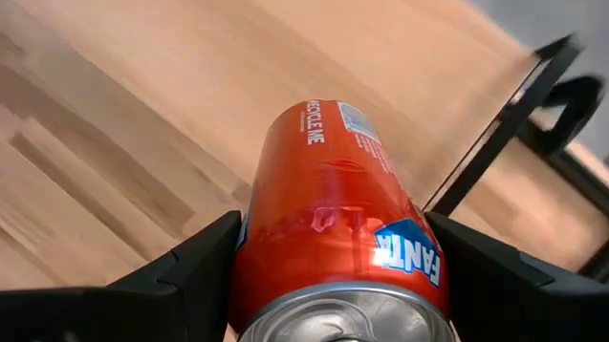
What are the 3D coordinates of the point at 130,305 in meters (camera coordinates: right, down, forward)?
(-0.027, 0.021, 0.049)

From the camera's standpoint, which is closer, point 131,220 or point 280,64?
point 280,64

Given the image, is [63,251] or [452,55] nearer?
[452,55]

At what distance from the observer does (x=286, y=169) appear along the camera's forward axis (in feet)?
0.327

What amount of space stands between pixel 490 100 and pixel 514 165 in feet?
0.627

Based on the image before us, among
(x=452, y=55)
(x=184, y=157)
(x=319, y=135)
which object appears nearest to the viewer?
(x=319, y=135)

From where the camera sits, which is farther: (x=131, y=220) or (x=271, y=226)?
(x=131, y=220)

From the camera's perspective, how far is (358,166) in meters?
0.095

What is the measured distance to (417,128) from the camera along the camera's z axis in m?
0.217

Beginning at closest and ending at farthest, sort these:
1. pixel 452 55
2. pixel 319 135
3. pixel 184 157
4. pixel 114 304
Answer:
pixel 114 304, pixel 319 135, pixel 452 55, pixel 184 157

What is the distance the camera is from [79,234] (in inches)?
15.33

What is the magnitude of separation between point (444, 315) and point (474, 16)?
216 millimetres

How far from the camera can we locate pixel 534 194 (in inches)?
14.11

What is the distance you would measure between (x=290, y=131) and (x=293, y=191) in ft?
0.145

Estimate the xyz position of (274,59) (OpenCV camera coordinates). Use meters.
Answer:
(-0.021, -0.079, 0.221)

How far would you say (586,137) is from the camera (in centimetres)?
34.9

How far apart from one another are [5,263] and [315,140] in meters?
0.492

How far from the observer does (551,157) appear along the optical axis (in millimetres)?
341

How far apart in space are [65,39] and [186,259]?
245 millimetres

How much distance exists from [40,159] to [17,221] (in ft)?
0.276

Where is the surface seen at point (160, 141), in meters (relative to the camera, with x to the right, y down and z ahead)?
(-0.175, -0.035, 0.379)

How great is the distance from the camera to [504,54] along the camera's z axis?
0.695ft

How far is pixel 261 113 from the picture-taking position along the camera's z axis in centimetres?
22.3
